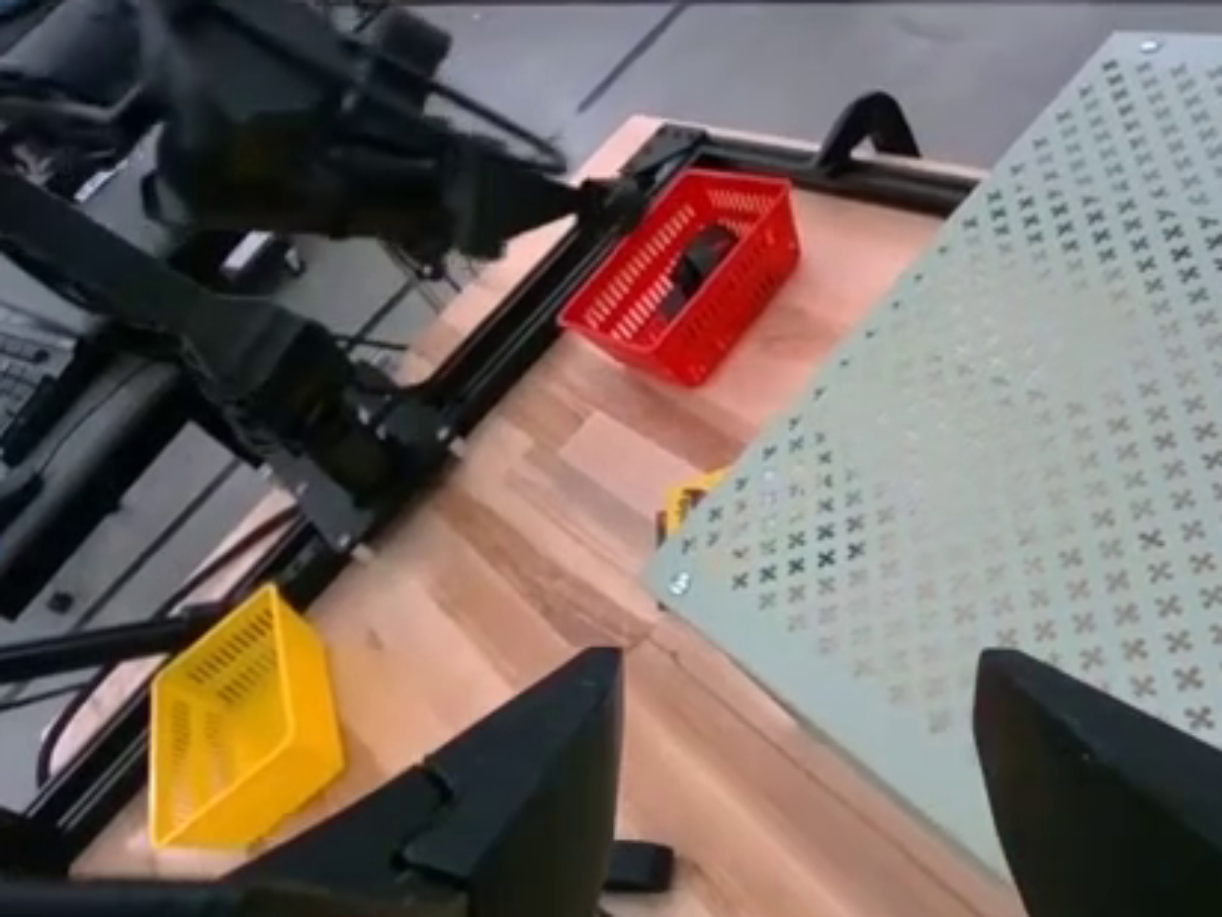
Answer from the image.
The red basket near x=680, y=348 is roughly 6 inches across.
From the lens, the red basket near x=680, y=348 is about 24 inches away.
